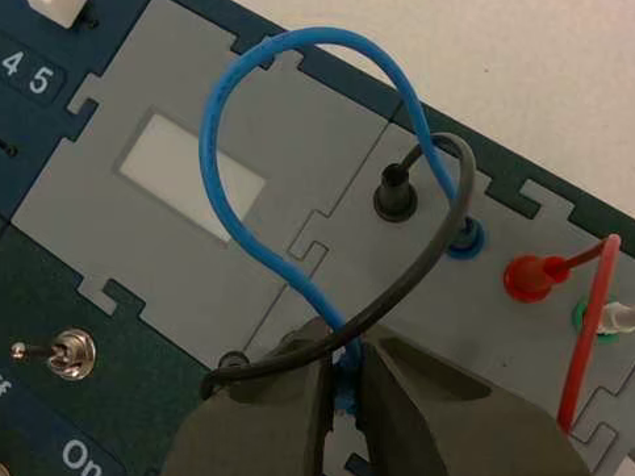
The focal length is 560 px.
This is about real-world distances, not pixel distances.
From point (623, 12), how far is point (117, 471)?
0.941ft

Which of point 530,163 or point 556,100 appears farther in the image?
point 556,100

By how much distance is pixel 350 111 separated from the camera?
0.185 meters

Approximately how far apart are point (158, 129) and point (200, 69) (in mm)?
26

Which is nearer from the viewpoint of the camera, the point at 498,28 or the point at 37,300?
the point at 37,300

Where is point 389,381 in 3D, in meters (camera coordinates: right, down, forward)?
(0.013, 0.026, 0.099)

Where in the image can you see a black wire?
[416,280]

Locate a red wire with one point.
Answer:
[588, 318]

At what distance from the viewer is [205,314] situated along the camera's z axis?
0.605 ft

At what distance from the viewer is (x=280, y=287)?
0.594ft

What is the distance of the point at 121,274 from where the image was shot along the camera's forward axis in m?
0.191

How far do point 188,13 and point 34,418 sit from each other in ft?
0.497

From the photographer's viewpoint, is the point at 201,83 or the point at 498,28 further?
the point at 498,28

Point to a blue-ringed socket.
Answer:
(467, 237)

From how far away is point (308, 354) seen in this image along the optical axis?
0.107 m

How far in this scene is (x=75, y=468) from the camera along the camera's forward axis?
185 mm

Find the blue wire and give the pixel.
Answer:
[207,162]

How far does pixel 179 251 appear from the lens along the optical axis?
0.189 m

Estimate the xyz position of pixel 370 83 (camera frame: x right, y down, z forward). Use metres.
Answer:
(0.017, -0.051, 0.185)

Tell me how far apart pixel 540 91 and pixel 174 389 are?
20.8cm

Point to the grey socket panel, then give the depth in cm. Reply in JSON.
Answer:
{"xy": [531, 346], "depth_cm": 16.6}

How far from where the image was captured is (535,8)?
267mm
